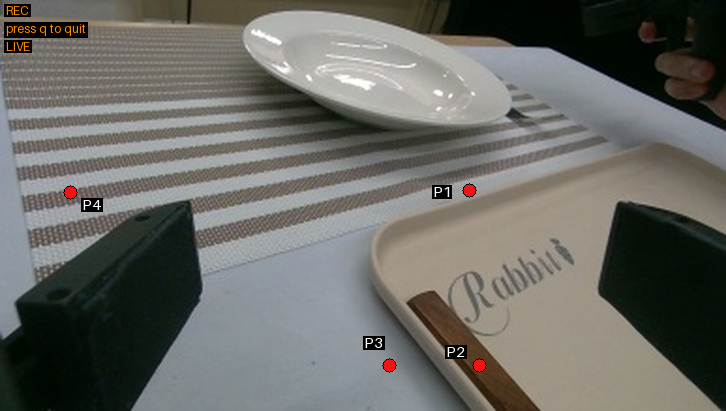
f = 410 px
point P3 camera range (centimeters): 15.4
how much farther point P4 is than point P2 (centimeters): 3.7
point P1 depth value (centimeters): 26.7
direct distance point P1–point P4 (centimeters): 22.0
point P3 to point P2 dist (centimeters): 3.3
